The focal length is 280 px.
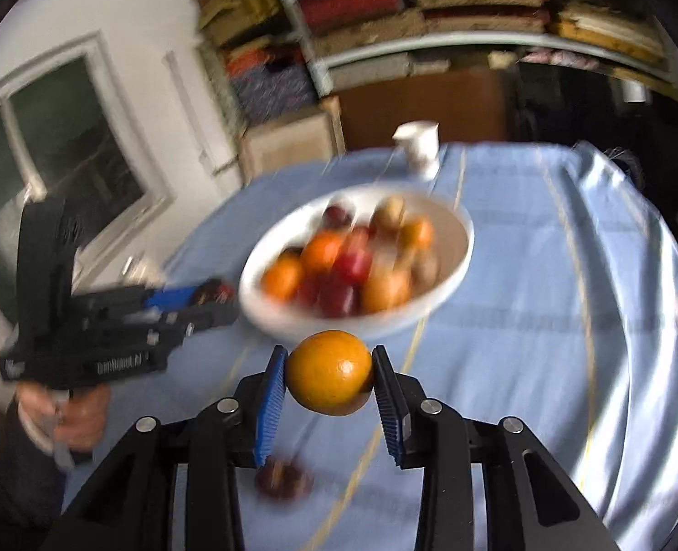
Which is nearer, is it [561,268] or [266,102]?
[561,268]

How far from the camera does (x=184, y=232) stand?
1.342 m

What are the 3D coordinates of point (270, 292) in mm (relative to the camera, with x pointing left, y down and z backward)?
(70, 18, -282)

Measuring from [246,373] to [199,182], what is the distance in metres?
1.466

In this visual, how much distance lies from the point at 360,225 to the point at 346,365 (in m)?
0.252

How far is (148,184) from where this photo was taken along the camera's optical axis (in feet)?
3.858

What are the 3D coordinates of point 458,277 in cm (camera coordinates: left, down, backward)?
(-10.0, 0.1, -22.0)

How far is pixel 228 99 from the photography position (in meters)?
1.392

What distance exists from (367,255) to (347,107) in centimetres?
125.6

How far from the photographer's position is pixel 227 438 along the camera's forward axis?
2.42 inches

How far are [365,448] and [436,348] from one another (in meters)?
0.098

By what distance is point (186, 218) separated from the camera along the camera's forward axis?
1.342 meters

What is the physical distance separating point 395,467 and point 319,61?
1.512 m

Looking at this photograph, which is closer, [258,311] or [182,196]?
[258,311]

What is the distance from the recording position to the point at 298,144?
1350 mm

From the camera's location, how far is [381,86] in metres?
1.072

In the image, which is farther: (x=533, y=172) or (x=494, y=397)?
(x=533, y=172)

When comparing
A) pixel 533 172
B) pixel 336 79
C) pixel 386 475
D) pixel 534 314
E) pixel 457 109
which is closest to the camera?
pixel 386 475

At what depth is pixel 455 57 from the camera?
919 mm

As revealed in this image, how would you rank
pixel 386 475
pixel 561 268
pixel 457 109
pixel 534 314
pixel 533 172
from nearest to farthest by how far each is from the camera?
pixel 386 475
pixel 534 314
pixel 561 268
pixel 533 172
pixel 457 109

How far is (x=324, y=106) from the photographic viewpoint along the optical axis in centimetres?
120.9

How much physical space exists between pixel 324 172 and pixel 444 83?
2.750 feet

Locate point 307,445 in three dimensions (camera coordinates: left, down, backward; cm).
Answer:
(2.3, 12.8, -18.2)
